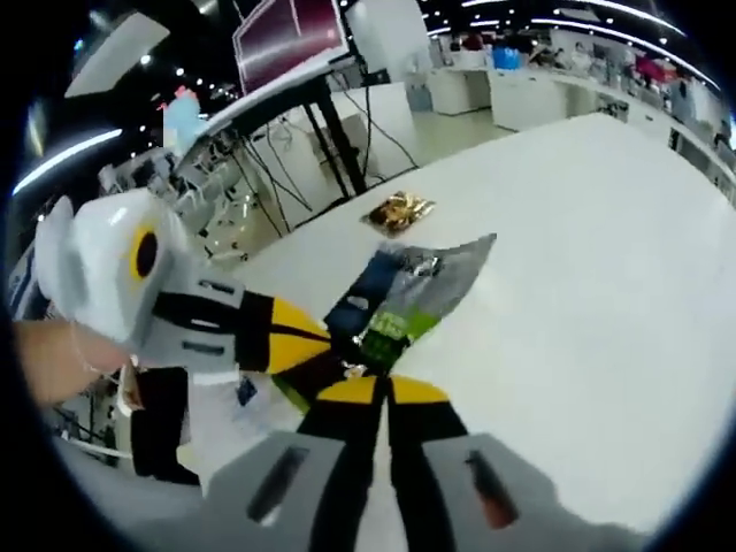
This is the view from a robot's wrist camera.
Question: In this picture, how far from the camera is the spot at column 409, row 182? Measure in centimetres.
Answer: 29.7 cm.

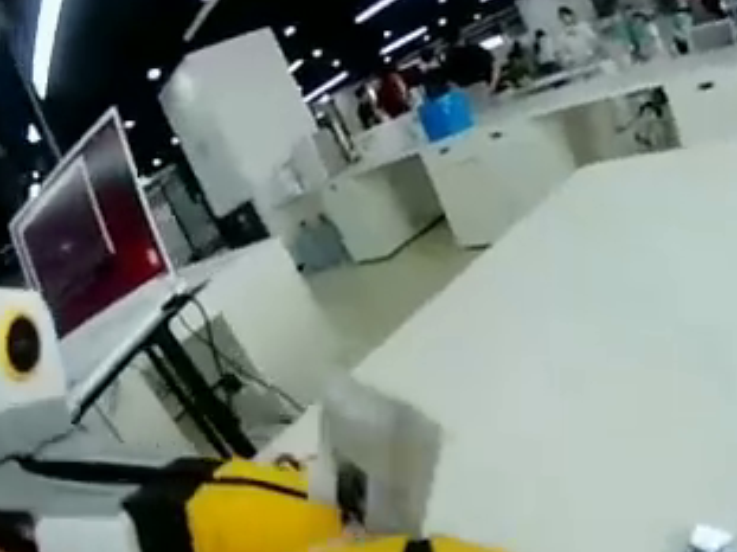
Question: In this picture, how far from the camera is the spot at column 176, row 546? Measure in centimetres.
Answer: 12.2 cm.

